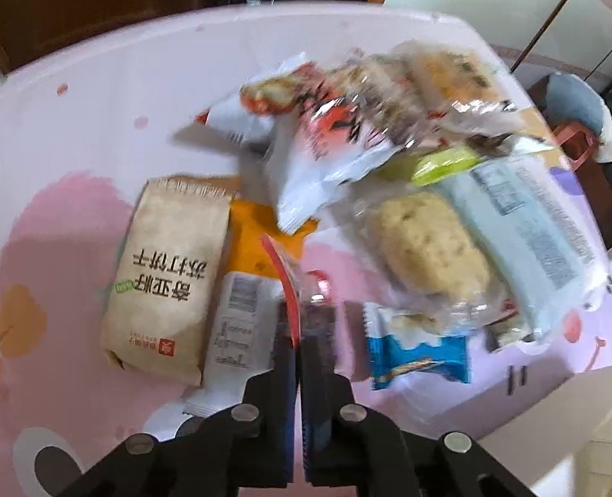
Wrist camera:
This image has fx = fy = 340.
How far is the beige cracker pack @ [165, 275] from where the picture was taken? Use centimeters. Roughly is fine. Leave out the unit.
=> 18
How far does the cartoon-print cloth @ [51, 121] lie from the point of view of this shot? Use centimeters. Roughly is fine. Leave out the unit.
=> 22
For this image, determine the depth of the small blue packet @ [417, 356]. Use centimeters. Roughly is fine. Leave out the unit.
=> 17
10 centimetres — is the large light-blue pack @ [526, 231] closer than that to the camera? (yes/no)
=> No.
What depth would a depth sensor at the camera report for pixel [151, 121]? Use centimeters. Roughly is fine. Leave out the unit.
=> 23
From this vantage point, how far off is pixel [274, 32]? Use centimeters. Roughly is fine. Leave out the unit.
=> 28
